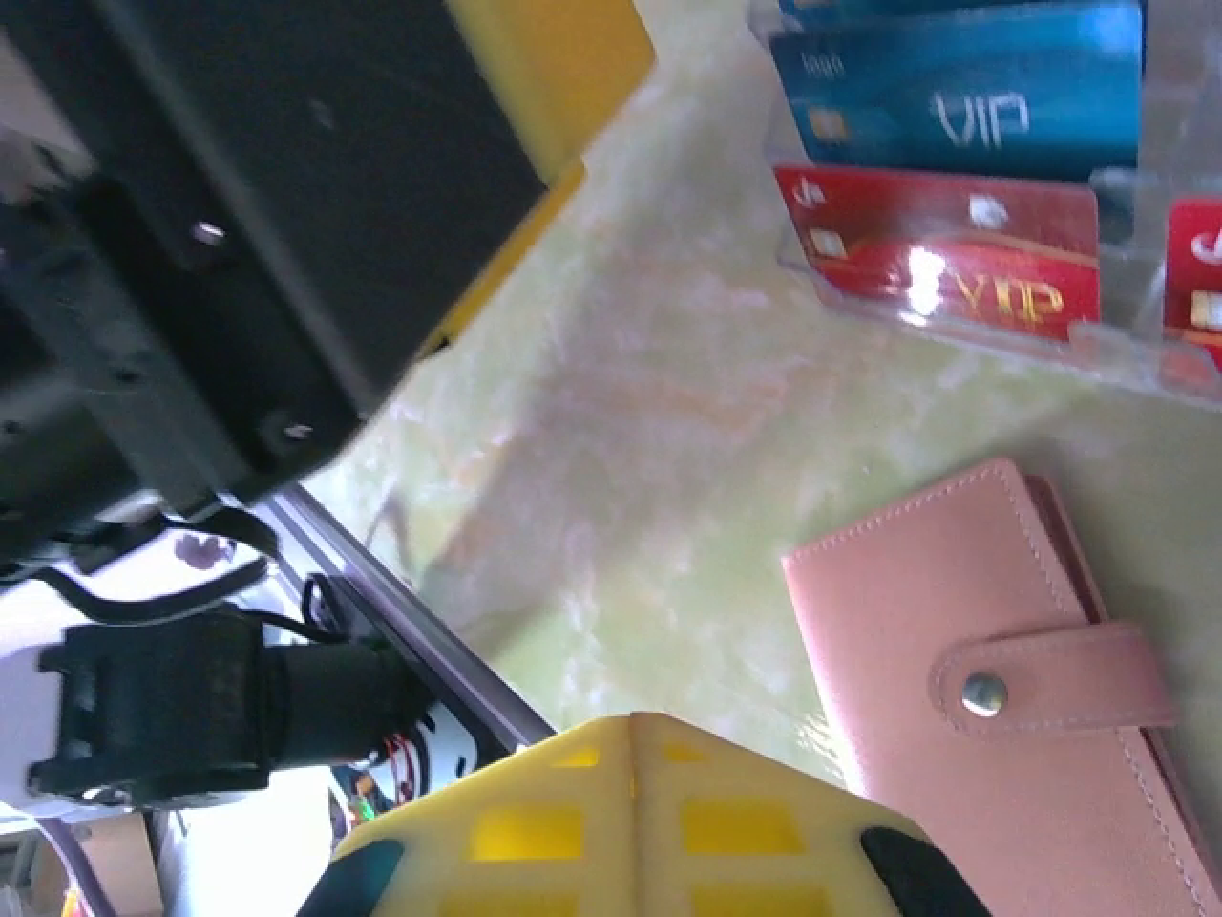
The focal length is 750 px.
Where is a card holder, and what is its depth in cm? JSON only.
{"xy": [995, 707], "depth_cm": 17.7}
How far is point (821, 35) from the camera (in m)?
0.176
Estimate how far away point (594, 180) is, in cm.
34.6
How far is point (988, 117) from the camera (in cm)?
16.2
